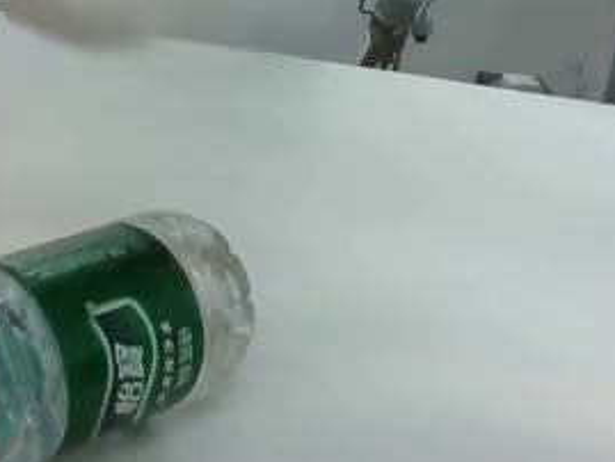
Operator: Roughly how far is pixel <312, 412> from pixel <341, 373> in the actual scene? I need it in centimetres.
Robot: About 2.8 centimetres
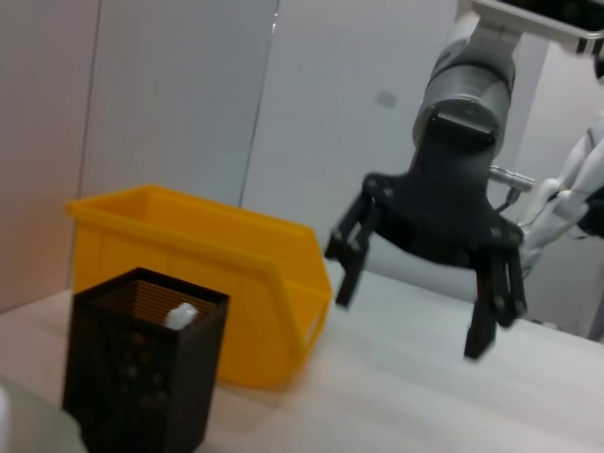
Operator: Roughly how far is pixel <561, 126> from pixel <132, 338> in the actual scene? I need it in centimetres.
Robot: About 239.4 centimetres
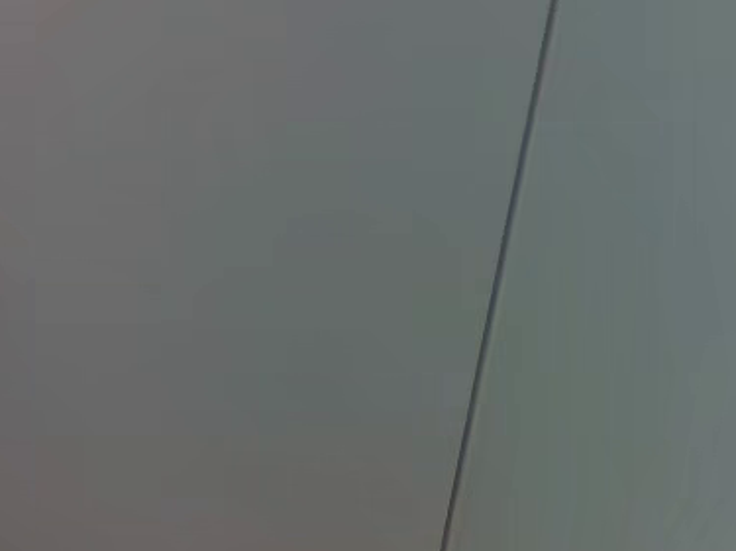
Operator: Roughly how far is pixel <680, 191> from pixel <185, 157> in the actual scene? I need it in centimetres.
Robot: About 25.4 centimetres
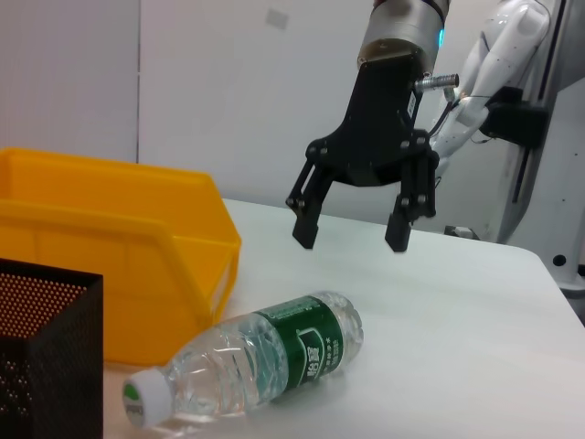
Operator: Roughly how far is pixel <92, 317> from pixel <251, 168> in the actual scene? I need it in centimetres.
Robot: About 57.2 centimetres
